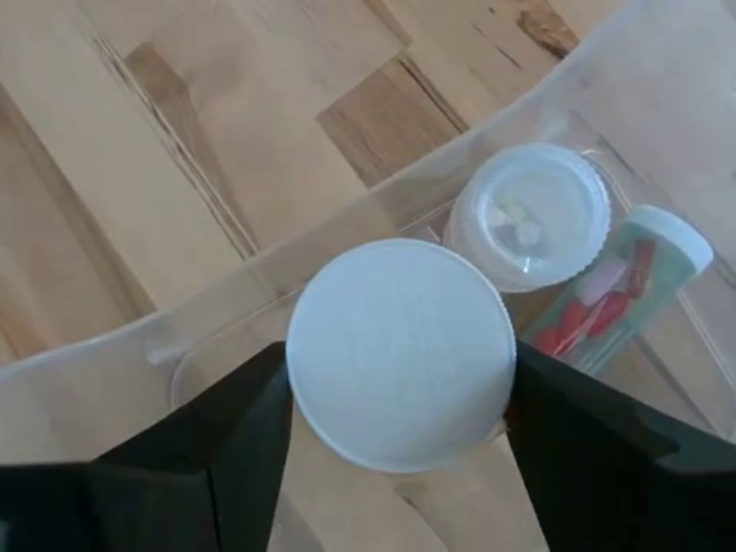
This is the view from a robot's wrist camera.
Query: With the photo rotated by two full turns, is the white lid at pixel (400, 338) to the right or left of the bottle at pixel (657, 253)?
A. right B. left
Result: B. left
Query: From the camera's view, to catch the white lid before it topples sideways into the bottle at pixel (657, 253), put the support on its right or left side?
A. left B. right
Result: B. right
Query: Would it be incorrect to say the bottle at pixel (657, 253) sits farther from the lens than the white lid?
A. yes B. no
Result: B. no
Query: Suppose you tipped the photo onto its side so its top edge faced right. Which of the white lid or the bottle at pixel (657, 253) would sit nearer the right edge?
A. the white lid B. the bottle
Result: B. the bottle
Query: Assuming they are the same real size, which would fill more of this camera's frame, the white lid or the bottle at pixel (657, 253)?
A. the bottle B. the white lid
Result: B. the white lid
